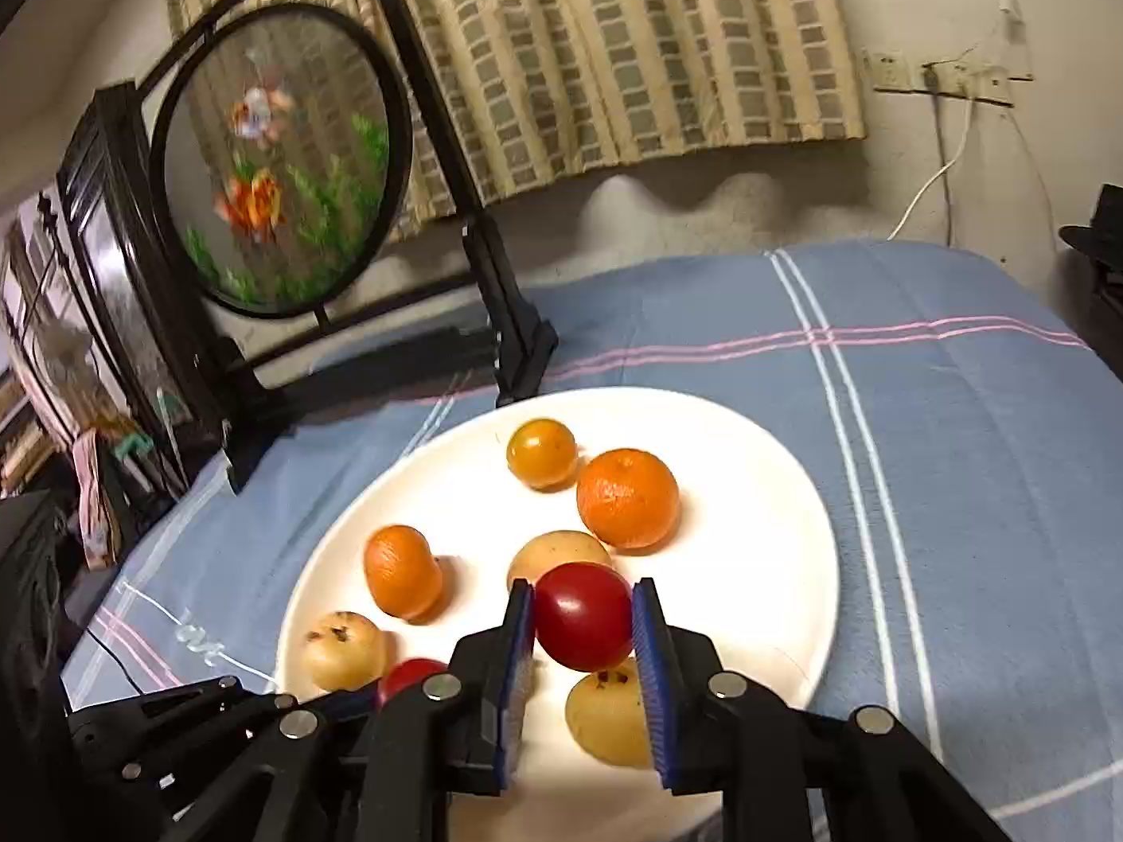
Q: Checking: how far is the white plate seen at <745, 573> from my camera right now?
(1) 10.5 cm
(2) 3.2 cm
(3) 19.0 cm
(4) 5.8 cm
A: (3) 19.0 cm
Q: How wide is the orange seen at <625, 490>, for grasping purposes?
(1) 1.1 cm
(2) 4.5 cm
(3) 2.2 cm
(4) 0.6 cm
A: (2) 4.5 cm
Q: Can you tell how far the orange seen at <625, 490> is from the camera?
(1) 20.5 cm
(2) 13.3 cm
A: (1) 20.5 cm
